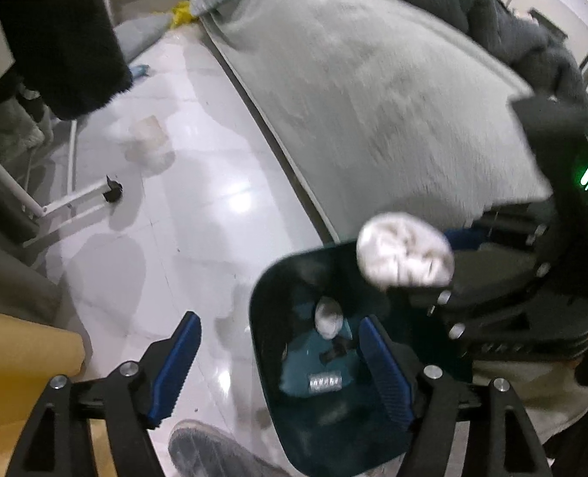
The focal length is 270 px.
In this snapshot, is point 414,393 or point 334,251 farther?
point 334,251

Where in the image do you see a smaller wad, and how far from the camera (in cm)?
(328,317), 47.5 cm

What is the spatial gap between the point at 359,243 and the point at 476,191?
0.14 metres

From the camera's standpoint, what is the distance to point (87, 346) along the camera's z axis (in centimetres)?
38.1

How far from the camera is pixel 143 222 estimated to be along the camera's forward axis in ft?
1.67

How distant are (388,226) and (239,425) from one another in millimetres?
449

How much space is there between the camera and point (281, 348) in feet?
1.46

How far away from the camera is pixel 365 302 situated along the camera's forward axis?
439 mm

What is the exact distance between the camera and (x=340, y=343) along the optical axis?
47.0 centimetres

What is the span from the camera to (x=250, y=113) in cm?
69.1

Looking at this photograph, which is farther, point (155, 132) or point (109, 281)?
point (155, 132)

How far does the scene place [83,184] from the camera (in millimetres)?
512

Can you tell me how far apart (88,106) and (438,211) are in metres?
0.47

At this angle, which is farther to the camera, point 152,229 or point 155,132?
point 155,132

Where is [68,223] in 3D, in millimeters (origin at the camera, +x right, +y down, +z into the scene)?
(-538, -42, 466)

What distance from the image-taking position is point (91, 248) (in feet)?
1.51

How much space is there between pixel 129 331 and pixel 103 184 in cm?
31.6

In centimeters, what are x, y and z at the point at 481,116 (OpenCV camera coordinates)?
(18.2, -11.9, 18.7)
